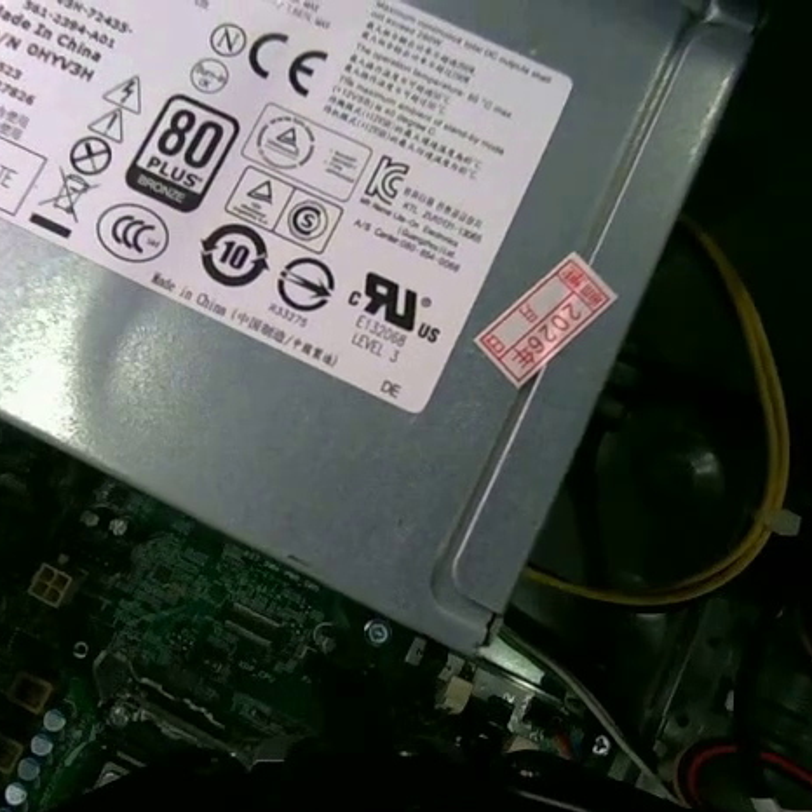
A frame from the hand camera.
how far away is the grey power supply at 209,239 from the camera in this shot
Roughly 74 millimeters
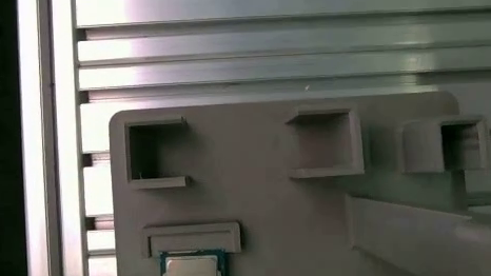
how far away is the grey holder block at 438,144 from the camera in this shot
Roughly 218 millimeters
